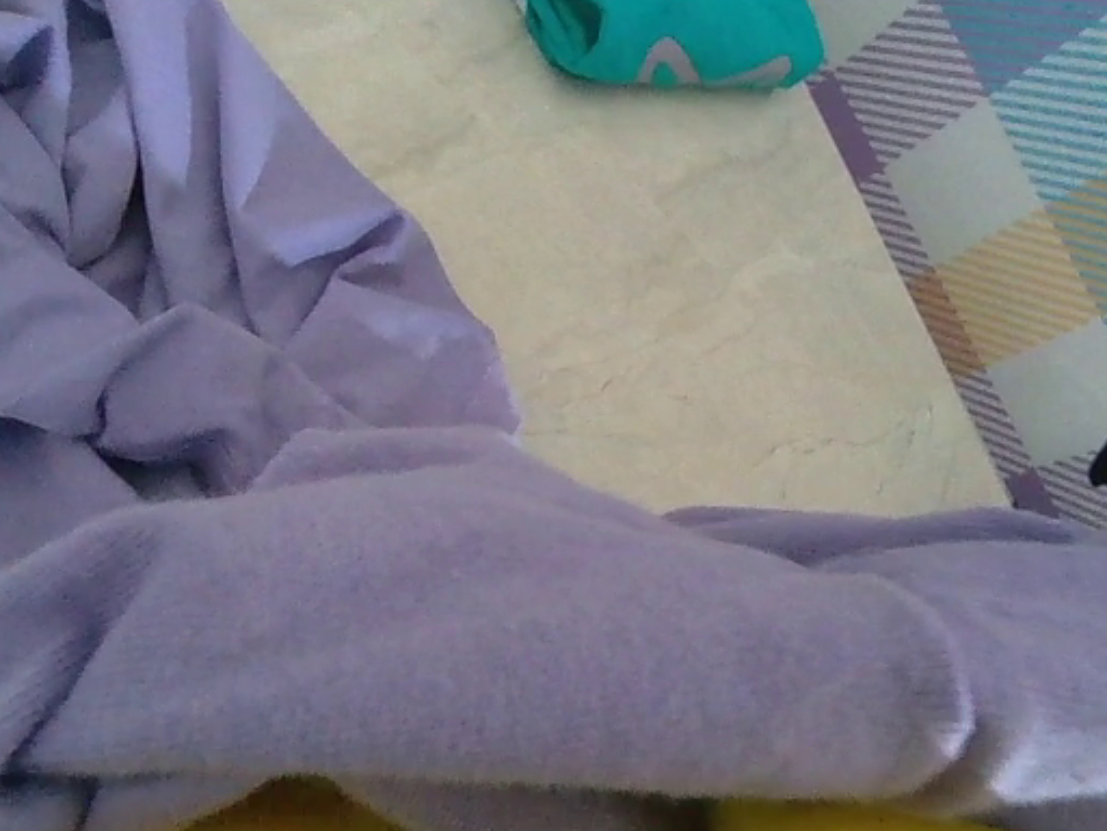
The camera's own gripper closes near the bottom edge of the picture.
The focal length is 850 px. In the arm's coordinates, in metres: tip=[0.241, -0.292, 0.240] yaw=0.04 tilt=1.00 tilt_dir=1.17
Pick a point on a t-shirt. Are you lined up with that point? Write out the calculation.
T-shirt: pixel (476, 641)
Going straight down, the gripper lands at: (554, 794)
Offset right in the picture ≈ -0.028 m
Offset up in the picture ≈ 0.008 m
Picture right, in the arm's axes = (cos(yaw), sin(yaw)) = (cos(0.04), sin(0.04)) = (0.999, 0.040)
Picture up, in the arm's axes = (-sin(yaw), cos(yaw)) = (-0.040, 0.999)
Move = offset right · picture right + offset up · picture up = -0.028 · (0.999, 0.040) + 0.008 · (-0.040, 0.999) = (-0.028, 0.007) m
Goal = tip + move = (0.241, -0.292) + (-0.028, 0.007) = (0.213, -0.285) m
Distance to move = √((-0.028)² + 0.007²) = 0.029 m
Lined up (within 0.02 m)? 0.029 ≥ 0.02, so no
